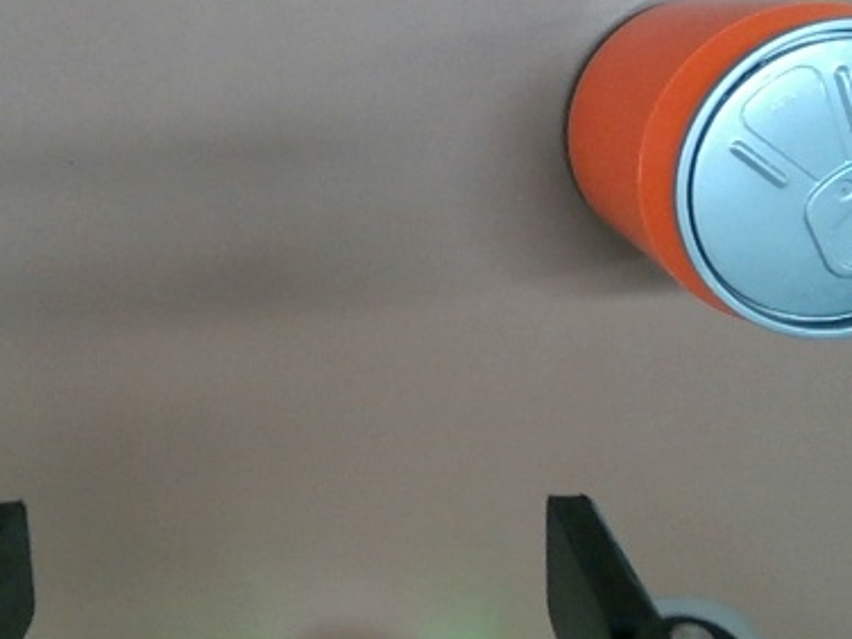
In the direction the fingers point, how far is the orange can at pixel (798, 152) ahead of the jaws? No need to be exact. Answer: 0.27 meters.
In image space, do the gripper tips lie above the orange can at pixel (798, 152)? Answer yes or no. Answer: No.
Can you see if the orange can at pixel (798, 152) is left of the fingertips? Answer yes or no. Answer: No.
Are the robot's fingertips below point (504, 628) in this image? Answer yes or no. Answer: No.
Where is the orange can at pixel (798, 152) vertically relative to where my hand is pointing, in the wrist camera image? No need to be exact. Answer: Up 0.05 meters.
